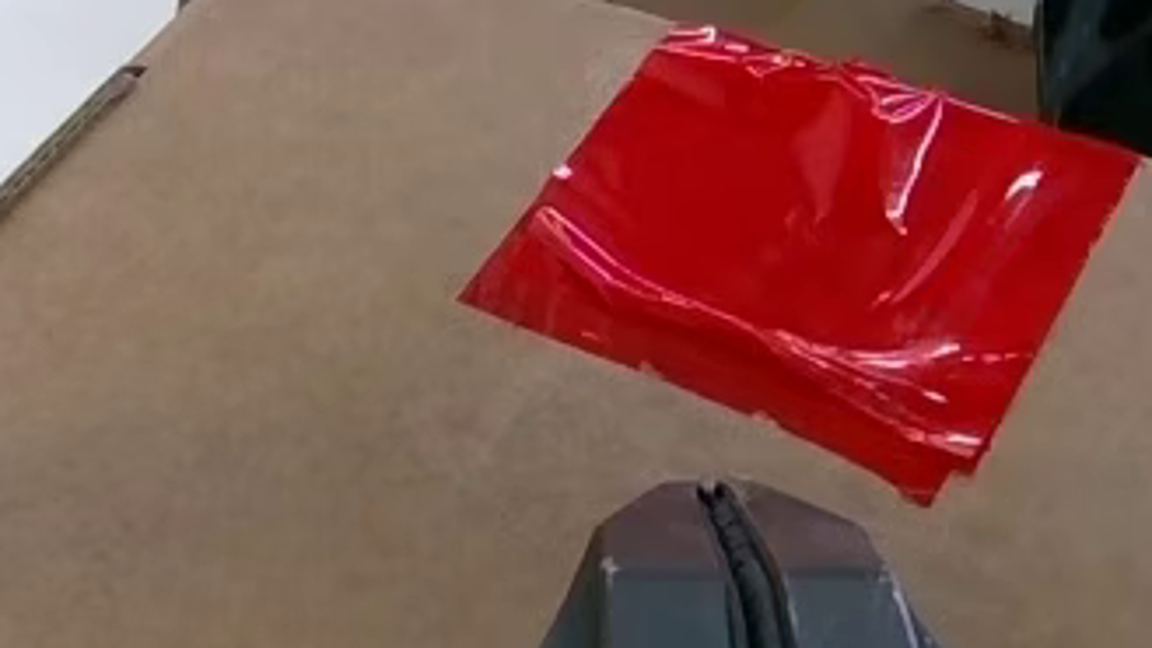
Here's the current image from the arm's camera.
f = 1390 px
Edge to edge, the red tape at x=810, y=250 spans 4.6 centimeters.
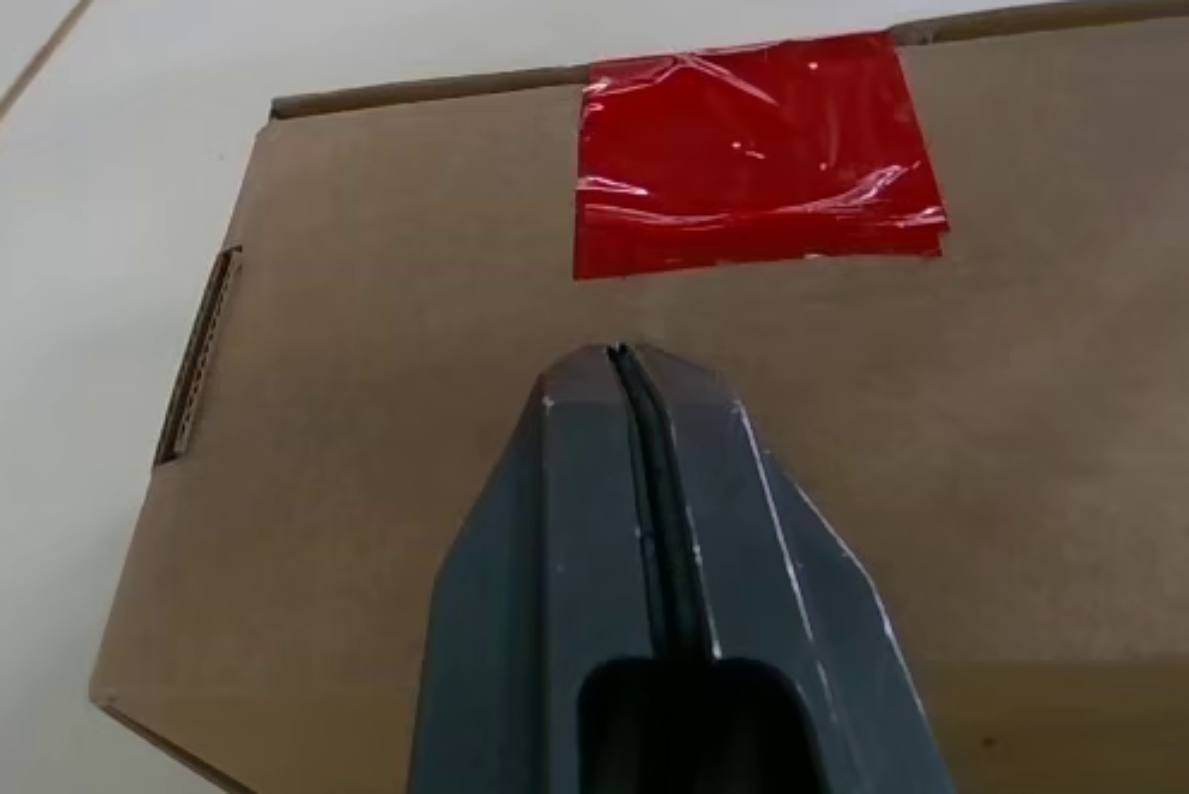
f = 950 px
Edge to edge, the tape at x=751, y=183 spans 4.3 centimeters.
